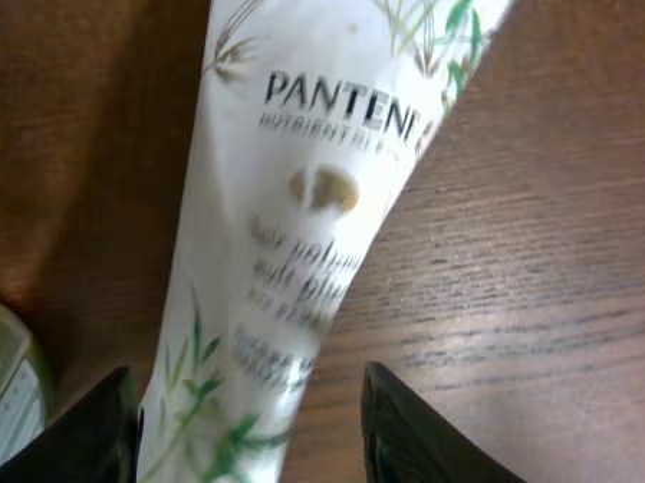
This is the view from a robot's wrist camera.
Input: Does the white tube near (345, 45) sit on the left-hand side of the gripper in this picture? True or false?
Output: False
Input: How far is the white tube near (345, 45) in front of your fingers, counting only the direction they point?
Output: 0.018 meters
